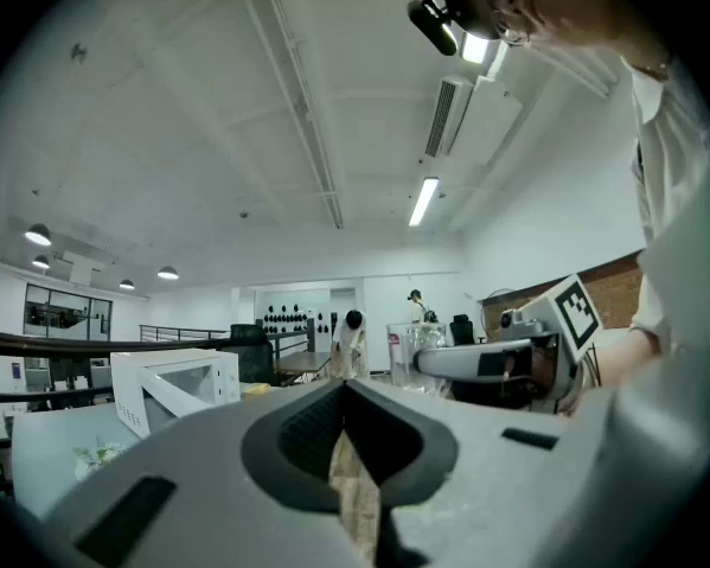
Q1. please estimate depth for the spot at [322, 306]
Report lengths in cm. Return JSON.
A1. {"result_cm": 557.0}

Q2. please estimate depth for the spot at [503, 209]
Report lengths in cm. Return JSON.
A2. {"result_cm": 257.7}

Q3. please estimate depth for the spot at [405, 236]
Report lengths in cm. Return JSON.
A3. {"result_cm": 398.9}

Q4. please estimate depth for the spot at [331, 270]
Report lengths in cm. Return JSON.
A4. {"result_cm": 393.8}

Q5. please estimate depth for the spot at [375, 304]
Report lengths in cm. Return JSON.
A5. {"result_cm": 388.2}

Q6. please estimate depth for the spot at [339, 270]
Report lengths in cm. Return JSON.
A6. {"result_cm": 393.2}

